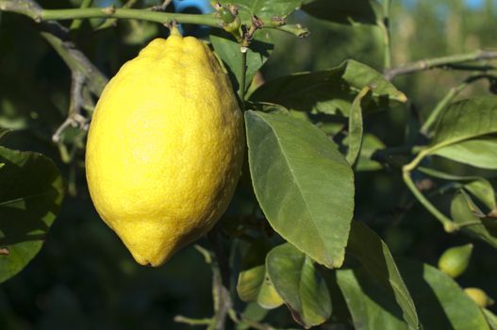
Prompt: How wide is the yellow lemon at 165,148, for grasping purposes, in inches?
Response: 2.5 in.

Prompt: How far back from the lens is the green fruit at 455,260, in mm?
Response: 614 mm.

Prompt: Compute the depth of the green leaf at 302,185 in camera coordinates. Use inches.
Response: 18.5 in.

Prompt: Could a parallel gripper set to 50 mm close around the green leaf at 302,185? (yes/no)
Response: Yes.

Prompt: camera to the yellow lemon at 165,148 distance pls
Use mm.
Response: 458 mm.

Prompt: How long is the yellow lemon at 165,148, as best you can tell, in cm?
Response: 9.5 cm.

